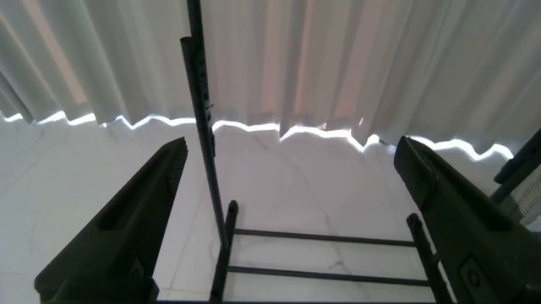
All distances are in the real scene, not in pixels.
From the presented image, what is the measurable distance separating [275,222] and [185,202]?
1.220 feet

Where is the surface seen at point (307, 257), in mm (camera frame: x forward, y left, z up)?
(964, -128, -365)

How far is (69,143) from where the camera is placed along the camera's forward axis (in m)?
1.34

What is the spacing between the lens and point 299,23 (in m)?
1.10

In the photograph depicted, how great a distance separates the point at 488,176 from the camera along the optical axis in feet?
4.22

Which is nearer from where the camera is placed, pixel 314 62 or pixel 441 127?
pixel 314 62

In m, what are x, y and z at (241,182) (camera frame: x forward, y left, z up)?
(1.203, 0.128, -0.129)

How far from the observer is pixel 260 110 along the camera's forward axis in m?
1.43

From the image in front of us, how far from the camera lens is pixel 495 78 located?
1.19 metres

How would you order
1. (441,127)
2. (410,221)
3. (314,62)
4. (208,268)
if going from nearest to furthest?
1. (208,268)
2. (410,221)
3. (314,62)
4. (441,127)

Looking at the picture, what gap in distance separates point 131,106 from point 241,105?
1.837ft

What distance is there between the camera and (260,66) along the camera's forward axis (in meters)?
1.26

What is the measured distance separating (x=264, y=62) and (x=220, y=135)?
1.377ft

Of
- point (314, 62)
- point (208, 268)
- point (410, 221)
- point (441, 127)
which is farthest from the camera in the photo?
point (441, 127)

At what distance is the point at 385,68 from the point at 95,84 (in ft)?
4.38

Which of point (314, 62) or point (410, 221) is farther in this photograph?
point (314, 62)

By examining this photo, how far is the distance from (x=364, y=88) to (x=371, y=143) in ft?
1.04

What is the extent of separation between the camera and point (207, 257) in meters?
0.95

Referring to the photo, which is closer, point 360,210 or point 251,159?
point 360,210

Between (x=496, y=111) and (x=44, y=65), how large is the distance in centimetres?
209.7

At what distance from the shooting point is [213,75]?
1.29m

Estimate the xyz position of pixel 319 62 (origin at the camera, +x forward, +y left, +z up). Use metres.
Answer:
(1.232, -0.216, 0.408)

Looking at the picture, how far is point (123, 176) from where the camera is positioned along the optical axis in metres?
1.20
